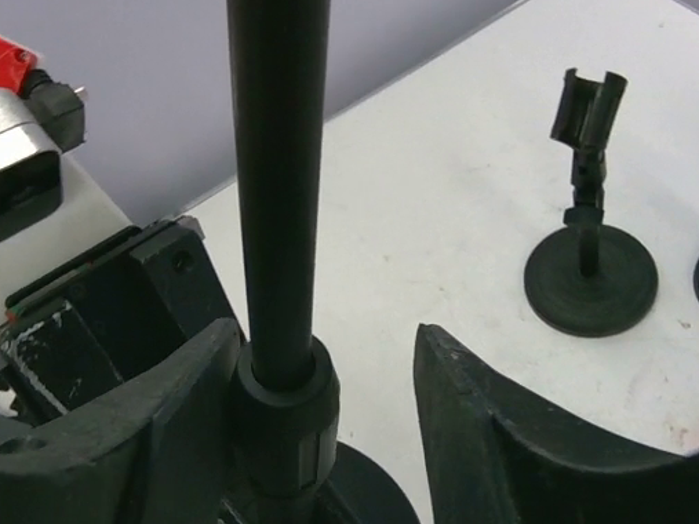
From the camera, how far is point (565,36) (inches)? Just the number.
Answer:
28.9
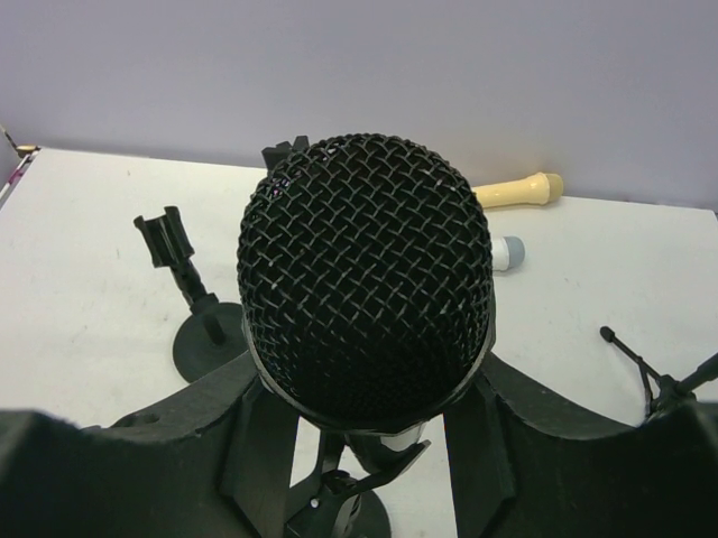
From the camera, how far is point (696,224) (inches)? Just the number.
Answer:
29.7
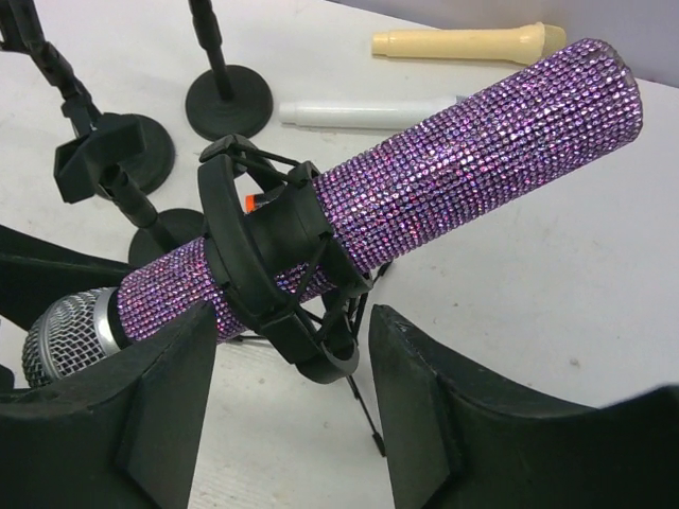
From the camera, how far is point (370,231) (inches)? Just the number.
Answer:
6.0
